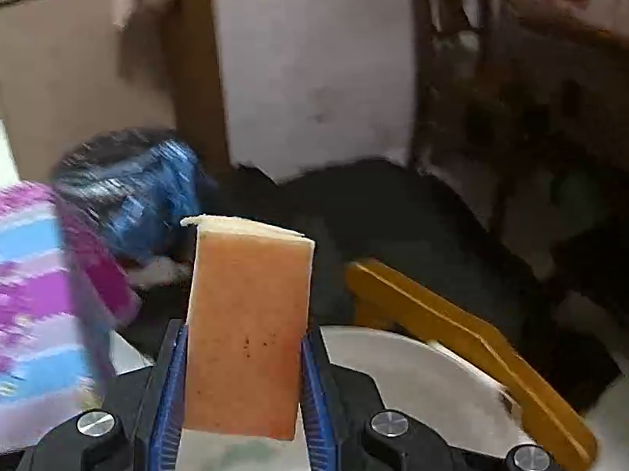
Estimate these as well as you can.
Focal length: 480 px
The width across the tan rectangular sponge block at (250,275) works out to 2.7 cm.
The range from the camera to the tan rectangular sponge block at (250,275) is 11.2 cm.
